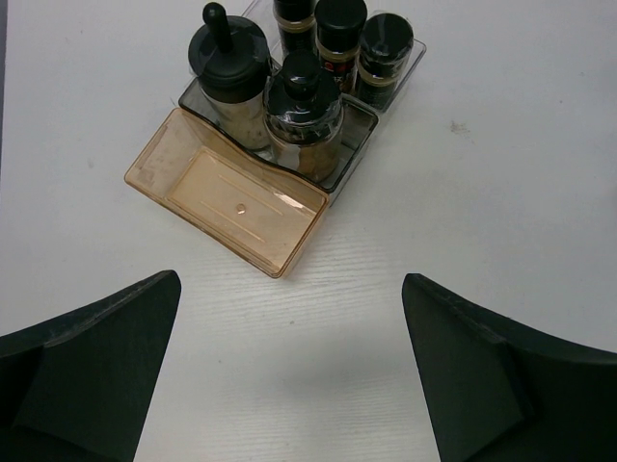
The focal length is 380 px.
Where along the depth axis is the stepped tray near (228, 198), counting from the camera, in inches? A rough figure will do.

About 15 inches.

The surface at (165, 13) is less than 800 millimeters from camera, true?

yes

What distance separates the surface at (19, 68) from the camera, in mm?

424 millimeters, roughly.

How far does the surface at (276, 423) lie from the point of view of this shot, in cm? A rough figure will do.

It's about 33 centimeters away.

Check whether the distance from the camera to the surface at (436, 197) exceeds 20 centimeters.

yes

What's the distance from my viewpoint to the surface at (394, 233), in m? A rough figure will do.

0.36 meters from the camera.

